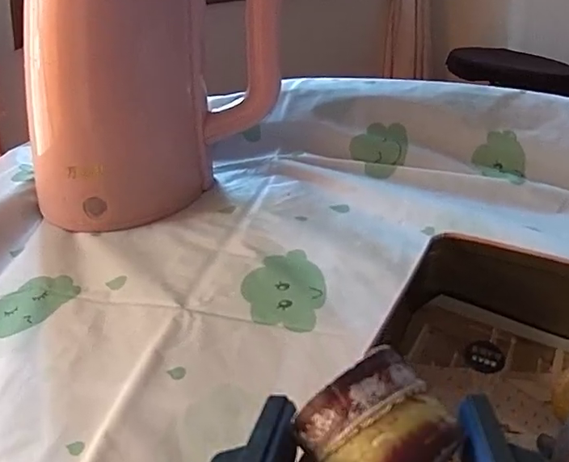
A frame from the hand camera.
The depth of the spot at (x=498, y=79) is 183.3 centimetres.
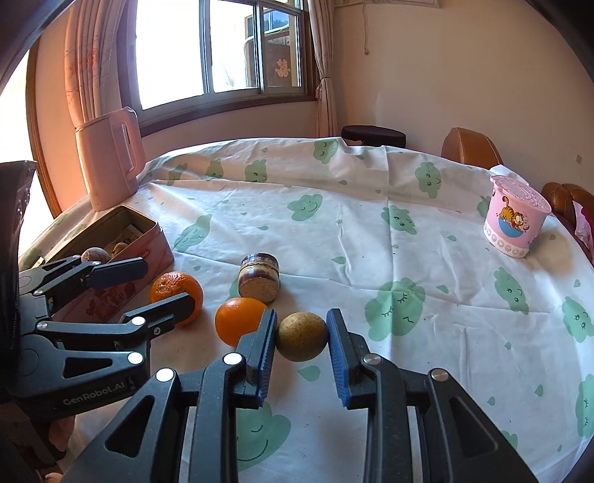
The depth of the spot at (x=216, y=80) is 115.3 centimetres.
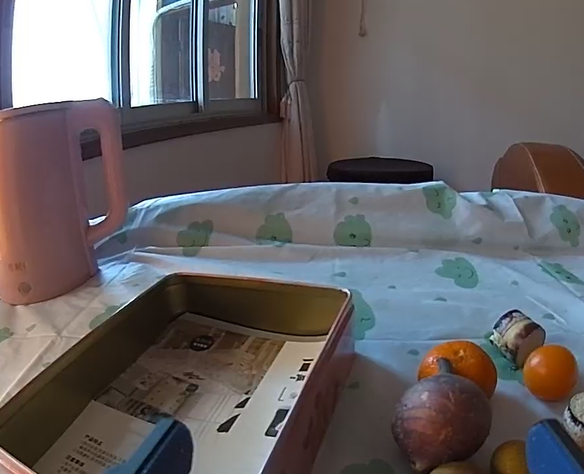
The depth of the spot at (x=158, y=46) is 160.8 centimetres.
